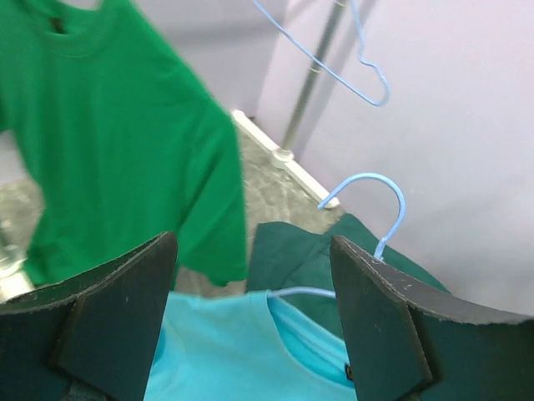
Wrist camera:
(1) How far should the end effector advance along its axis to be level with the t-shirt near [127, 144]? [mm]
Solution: 164 mm
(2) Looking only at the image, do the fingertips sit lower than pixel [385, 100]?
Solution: Yes
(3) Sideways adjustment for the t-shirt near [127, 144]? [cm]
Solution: Left by 13 cm
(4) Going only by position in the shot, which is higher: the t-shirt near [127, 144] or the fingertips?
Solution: The t-shirt near [127, 144]
